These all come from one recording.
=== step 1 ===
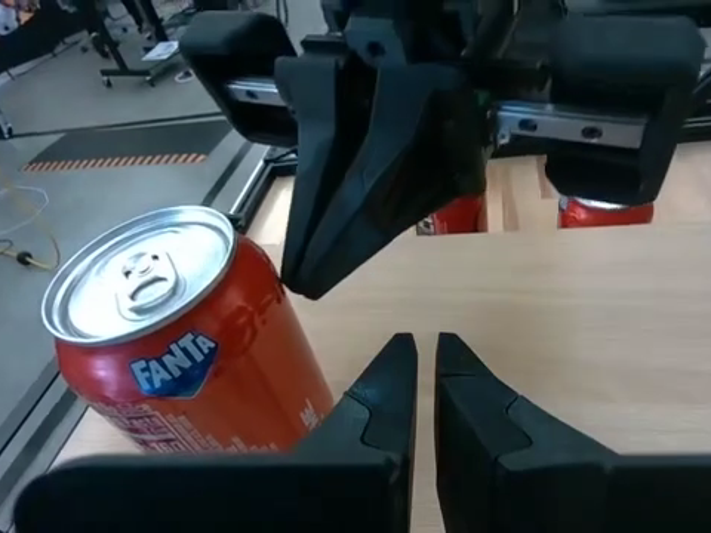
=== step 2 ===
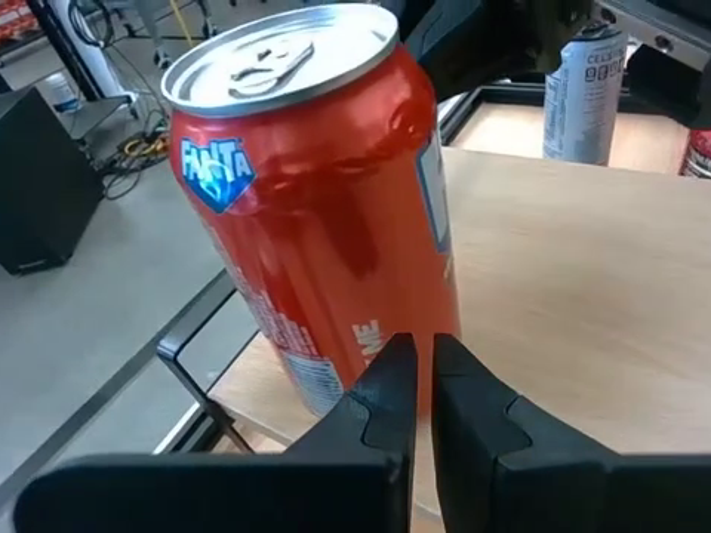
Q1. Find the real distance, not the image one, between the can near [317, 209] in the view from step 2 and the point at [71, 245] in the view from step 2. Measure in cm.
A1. About 235.0 cm.

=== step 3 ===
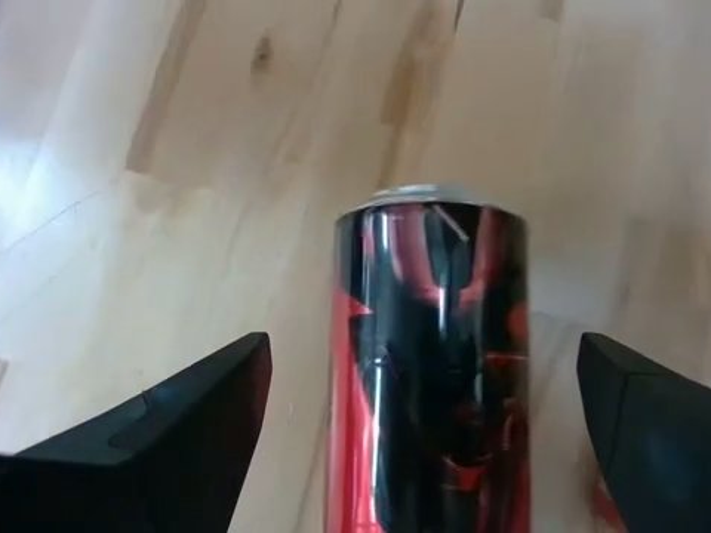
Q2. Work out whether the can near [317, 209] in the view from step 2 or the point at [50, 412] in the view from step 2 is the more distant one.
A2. The point at [50, 412] in the view from step 2.

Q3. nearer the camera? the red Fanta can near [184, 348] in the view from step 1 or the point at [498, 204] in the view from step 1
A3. That would be the red Fanta can near [184, 348] in the view from step 1.

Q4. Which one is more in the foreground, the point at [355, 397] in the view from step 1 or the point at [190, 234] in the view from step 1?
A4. Going with the point at [355, 397] in the view from step 1.

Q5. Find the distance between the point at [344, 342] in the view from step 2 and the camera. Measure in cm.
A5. It's 12.8 cm away.

